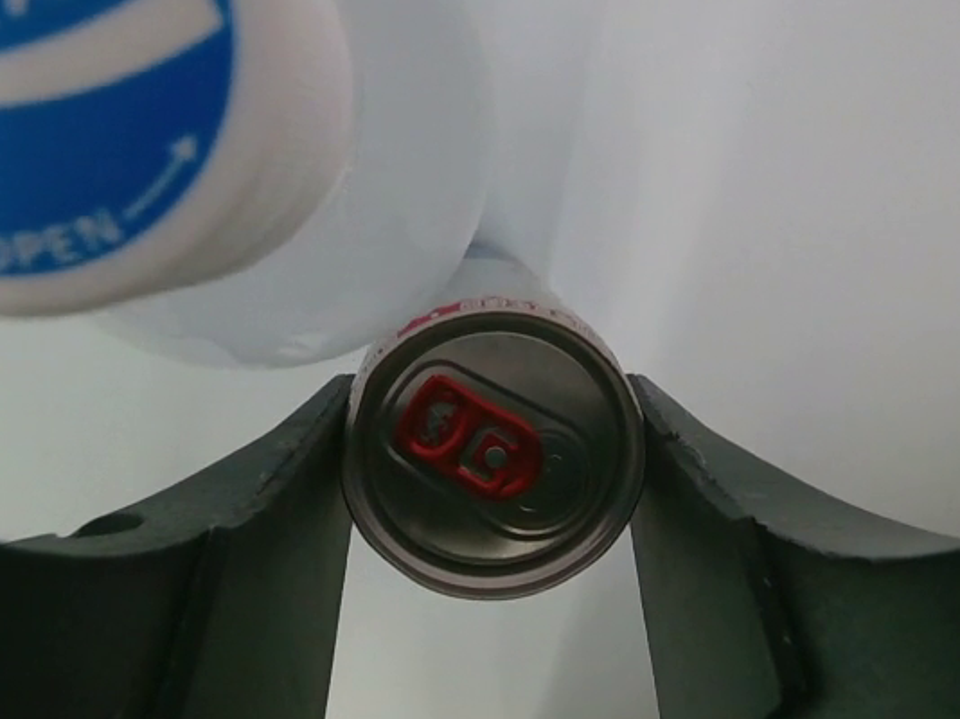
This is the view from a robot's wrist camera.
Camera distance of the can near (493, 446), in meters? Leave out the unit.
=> 0.118
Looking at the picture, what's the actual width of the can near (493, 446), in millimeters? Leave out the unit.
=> 52
